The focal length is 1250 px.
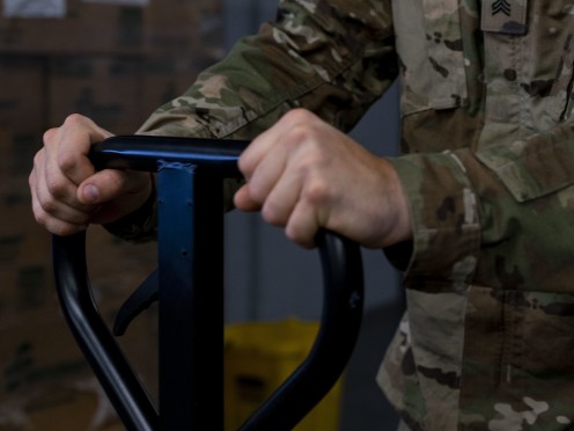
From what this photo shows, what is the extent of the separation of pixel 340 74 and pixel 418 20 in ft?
0.39

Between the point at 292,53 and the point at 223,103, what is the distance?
6.3 inches

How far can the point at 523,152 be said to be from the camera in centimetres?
102

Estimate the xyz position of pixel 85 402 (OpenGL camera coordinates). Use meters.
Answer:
(-0.52, -0.48, -3.23)

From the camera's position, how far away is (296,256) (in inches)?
194

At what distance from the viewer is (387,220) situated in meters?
0.96

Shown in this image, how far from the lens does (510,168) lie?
3.30 feet

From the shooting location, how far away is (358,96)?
161 centimetres

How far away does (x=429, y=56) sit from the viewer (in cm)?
152

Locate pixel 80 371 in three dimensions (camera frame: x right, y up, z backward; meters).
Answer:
(-0.53, -0.40, -3.21)

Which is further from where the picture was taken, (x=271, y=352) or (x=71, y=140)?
(x=271, y=352)

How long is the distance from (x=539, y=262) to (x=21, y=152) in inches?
86.4

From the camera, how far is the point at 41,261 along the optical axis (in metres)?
3.07

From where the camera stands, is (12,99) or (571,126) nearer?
(571,126)

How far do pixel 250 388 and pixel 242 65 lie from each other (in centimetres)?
208

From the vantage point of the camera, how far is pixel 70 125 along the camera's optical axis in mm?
1255

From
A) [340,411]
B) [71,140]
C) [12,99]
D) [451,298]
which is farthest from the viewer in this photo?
[340,411]

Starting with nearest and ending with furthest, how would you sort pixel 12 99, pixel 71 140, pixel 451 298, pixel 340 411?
1. pixel 71 140
2. pixel 451 298
3. pixel 12 99
4. pixel 340 411

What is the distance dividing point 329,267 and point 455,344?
573mm

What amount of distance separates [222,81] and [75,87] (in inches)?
67.5

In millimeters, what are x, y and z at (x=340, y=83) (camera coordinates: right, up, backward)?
(68, 166, -1580)

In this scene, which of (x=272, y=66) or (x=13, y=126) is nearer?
(x=272, y=66)

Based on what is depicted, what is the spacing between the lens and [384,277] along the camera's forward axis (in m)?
5.68
